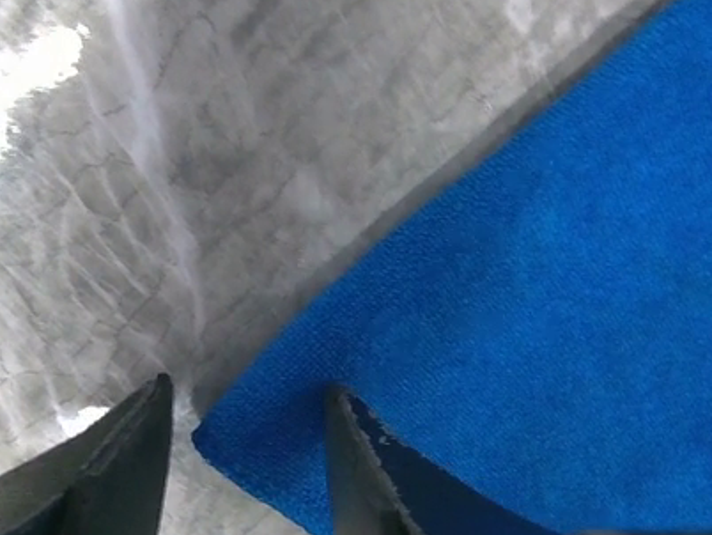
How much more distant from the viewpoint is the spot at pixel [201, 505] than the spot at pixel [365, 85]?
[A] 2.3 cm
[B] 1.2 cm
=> [A] 2.3 cm
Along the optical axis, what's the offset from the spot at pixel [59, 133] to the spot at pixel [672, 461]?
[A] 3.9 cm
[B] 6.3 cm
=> [B] 6.3 cm
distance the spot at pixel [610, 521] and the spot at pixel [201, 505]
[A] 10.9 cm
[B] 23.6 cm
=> [A] 10.9 cm
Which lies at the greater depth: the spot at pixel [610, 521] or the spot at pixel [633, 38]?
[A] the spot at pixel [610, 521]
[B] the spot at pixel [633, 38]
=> [A] the spot at pixel [610, 521]
